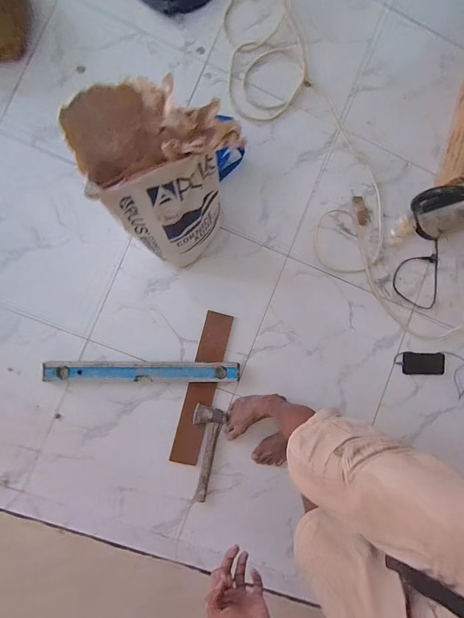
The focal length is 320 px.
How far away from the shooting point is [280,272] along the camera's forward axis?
41.87 inches

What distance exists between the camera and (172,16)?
1016 millimetres

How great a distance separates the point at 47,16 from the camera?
95.7 cm

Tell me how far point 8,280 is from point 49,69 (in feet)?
2.15

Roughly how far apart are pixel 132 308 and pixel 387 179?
97.5cm

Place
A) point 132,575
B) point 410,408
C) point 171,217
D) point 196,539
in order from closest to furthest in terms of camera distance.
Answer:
point 171,217, point 132,575, point 196,539, point 410,408

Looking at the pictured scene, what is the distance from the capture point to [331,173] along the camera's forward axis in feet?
3.59

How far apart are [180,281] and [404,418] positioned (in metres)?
0.89

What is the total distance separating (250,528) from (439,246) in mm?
1149

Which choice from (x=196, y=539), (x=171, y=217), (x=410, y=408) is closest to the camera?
(x=171, y=217)

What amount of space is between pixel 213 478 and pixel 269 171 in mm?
1032

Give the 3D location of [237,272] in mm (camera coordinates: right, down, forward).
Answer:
(19, -120, 1050)

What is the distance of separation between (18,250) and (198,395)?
70.8cm

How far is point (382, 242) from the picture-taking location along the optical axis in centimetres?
112.1

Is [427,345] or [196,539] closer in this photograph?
[196,539]

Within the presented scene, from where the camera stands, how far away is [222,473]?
105.1cm

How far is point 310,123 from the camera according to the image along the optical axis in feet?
3.58

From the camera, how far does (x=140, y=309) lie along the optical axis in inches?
39.80

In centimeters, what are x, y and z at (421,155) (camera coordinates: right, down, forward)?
(67.2, -54.6, 113.6)

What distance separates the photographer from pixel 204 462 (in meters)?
1.01

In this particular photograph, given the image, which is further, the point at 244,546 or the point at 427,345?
the point at 427,345

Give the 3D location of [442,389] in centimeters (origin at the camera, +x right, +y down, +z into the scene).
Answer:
(73.9, 28.4, 112.0)

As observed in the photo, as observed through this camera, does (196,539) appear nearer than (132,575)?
No
